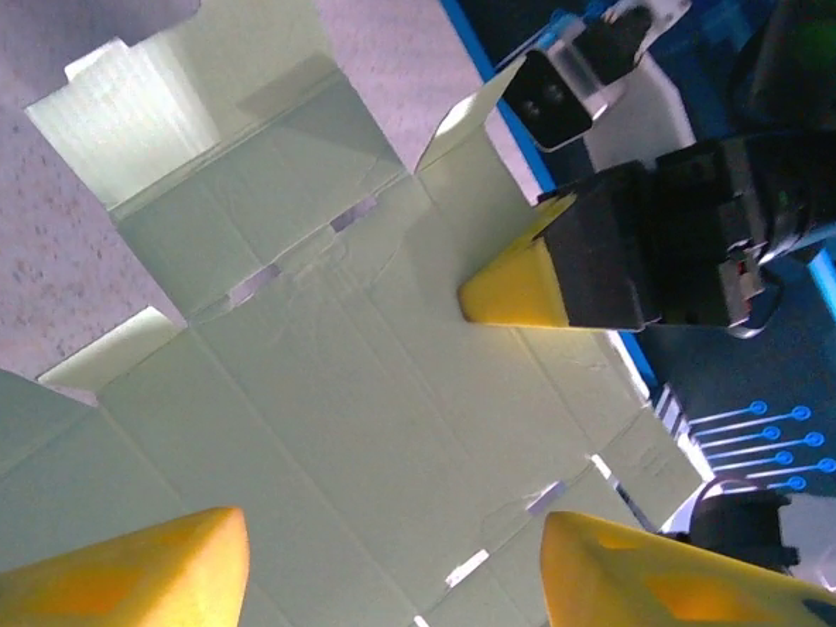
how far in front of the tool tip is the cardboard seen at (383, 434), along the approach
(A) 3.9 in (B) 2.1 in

(A) 3.9 in

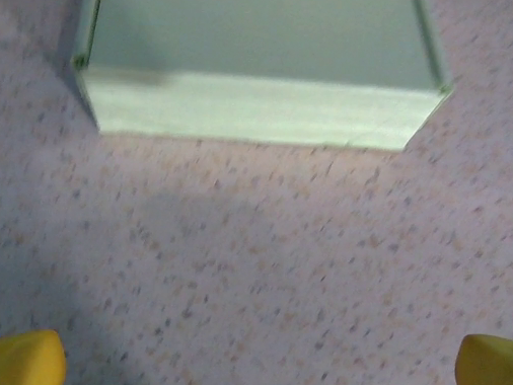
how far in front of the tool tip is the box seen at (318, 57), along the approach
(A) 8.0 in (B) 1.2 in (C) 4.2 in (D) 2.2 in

(C) 4.2 in

